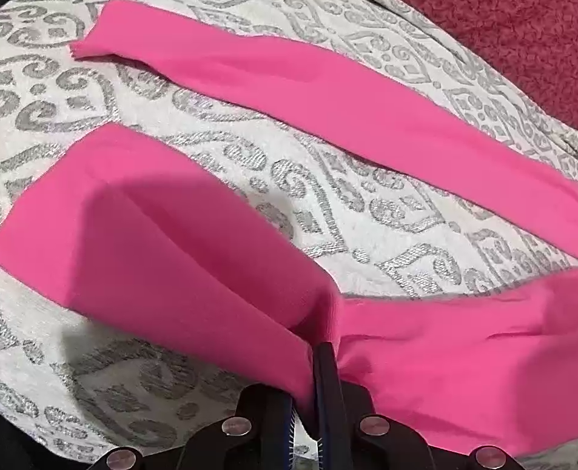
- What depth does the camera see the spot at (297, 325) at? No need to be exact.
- 13 centimeters.
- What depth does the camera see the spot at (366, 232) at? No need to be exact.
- 21 centimeters.
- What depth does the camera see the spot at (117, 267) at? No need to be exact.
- 11 centimeters.
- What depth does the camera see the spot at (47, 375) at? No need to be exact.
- 12 centimeters.
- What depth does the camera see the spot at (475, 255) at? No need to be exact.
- 24 centimeters.
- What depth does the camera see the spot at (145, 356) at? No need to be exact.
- 13 centimeters.
